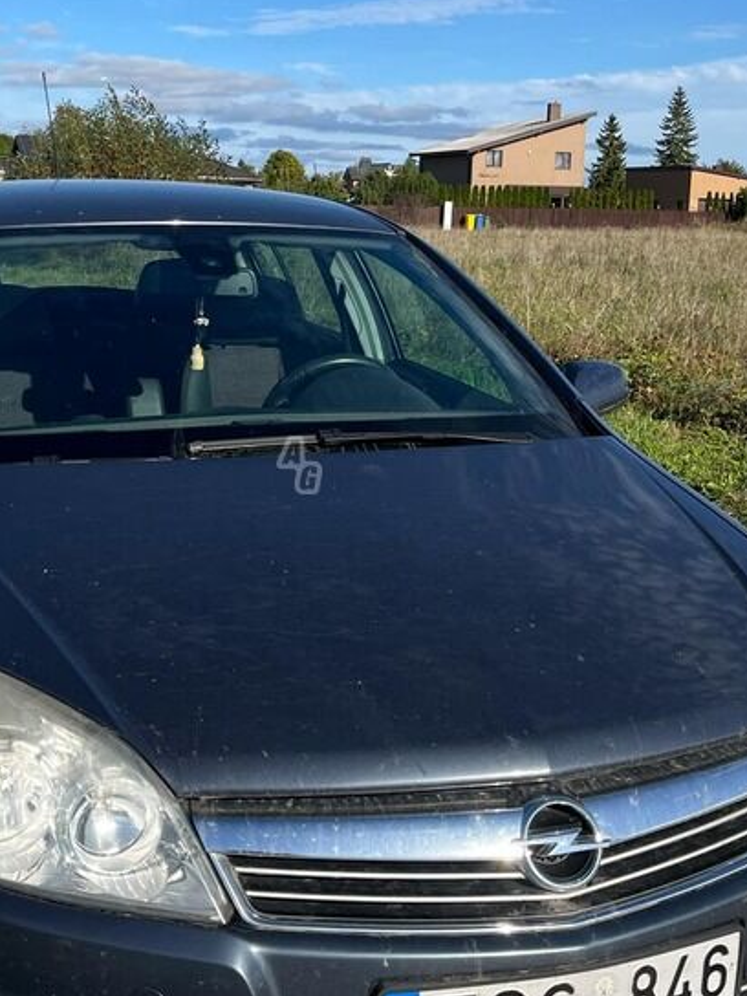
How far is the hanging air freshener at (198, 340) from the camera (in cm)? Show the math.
Endpoints: (201, 299), (194, 372)
True size ≈ 17.2 cm
Size in the image = √((201 − 194)² + (372 − 299)²) = 73 px
Focal length ≈ 1380 px
Distance from the camera = focal length × true size ÷ size in the image = 1380 × 17.2 ÷ 73 = 325.2 cm
